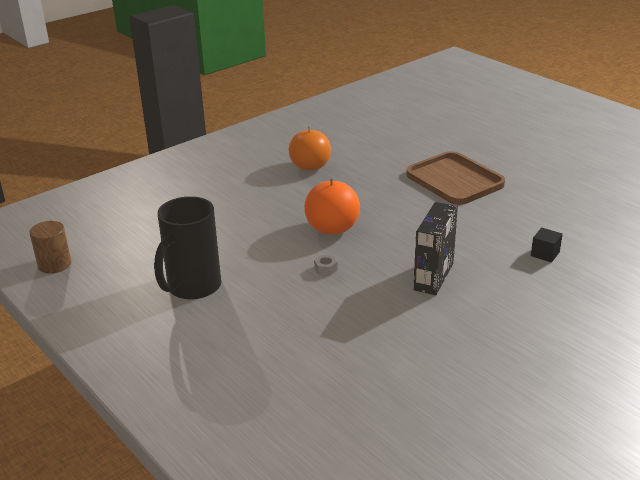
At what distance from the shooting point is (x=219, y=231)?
3.821 feet

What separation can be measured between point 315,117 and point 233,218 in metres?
0.347

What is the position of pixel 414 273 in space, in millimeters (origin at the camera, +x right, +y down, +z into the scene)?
(113, 40, 1027)

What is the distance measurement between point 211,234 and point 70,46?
9.211ft

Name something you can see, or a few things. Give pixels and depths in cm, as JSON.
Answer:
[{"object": "nut", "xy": [325, 265], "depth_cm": 106.7}, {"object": "mug", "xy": [188, 248], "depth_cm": 99.6}]

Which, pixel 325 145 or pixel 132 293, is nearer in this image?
pixel 132 293

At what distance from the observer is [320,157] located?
4.179ft

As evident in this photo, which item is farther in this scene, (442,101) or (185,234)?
(442,101)

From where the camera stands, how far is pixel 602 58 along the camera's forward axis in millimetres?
3305

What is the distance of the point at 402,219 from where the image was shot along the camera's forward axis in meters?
1.181

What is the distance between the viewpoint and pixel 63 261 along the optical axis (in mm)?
1088

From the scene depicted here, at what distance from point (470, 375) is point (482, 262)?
21.7 centimetres

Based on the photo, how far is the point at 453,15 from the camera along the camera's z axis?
377.1 centimetres

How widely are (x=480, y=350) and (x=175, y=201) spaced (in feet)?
1.306

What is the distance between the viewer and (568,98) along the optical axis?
1.511 metres

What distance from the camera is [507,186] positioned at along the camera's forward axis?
1.252 m

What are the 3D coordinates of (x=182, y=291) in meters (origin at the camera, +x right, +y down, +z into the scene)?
(-0.166, 0.062, 1.031)

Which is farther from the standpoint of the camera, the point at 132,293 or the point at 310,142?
the point at 310,142
